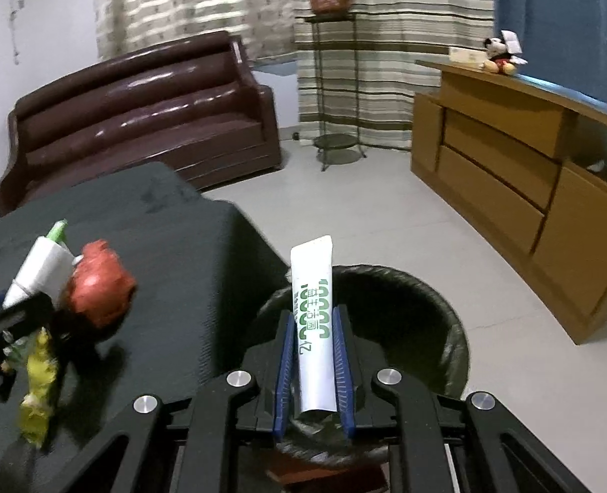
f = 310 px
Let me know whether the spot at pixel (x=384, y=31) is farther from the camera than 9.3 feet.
no
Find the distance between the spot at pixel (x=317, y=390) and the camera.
0.3 feet
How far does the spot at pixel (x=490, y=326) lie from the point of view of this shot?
2.6 feet
